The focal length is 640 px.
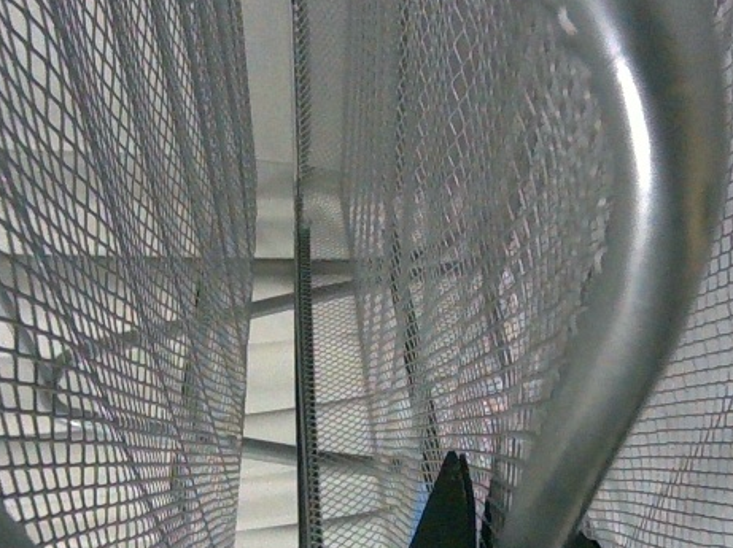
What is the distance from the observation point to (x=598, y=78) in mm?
99

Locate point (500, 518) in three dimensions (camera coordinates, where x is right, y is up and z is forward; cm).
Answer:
(1.7, -3.1, 7.6)

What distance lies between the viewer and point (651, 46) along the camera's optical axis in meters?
0.094

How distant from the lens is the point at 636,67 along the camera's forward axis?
94 millimetres

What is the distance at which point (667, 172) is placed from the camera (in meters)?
0.090

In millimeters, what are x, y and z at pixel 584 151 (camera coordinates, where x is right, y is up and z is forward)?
(36, 20, 104)

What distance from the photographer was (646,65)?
93 mm

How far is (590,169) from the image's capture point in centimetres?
10.2

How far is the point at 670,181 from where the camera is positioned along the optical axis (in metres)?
0.090

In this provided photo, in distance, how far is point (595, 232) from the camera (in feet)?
0.319

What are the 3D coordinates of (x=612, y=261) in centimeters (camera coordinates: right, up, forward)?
(3.6, 0.2, 9.1)

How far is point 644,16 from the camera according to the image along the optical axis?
0.095m
